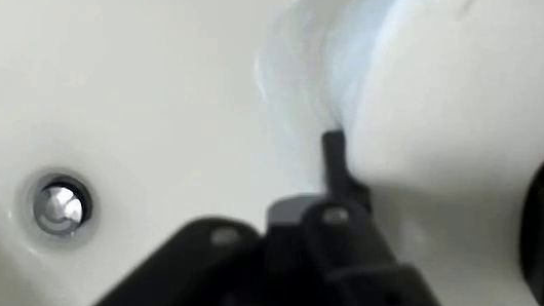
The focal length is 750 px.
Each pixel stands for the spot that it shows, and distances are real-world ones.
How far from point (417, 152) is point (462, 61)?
0.02m

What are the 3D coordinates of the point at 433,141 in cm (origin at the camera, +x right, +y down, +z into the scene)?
(3.0, -0.2, 14.1)

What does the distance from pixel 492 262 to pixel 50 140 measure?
0.44m

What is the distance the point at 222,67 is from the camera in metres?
0.48

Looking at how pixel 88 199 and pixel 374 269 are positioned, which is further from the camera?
pixel 88 199

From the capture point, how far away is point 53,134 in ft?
1.77

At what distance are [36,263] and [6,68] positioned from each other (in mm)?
143

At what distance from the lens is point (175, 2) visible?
0.46 m

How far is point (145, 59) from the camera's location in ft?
1.65

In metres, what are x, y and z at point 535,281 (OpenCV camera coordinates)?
(0.050, 0.024, 0.143)

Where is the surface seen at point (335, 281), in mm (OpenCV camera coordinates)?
(9, 17, 104)

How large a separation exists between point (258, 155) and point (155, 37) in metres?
0.10

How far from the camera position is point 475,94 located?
0.454ft

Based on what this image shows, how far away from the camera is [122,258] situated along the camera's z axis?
0.55 m

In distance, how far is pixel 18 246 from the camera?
557 mm

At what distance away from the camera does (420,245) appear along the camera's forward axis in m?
0.15

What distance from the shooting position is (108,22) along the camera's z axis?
1.613ft

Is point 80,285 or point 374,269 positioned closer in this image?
point 374,269

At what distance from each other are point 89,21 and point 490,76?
398 mm
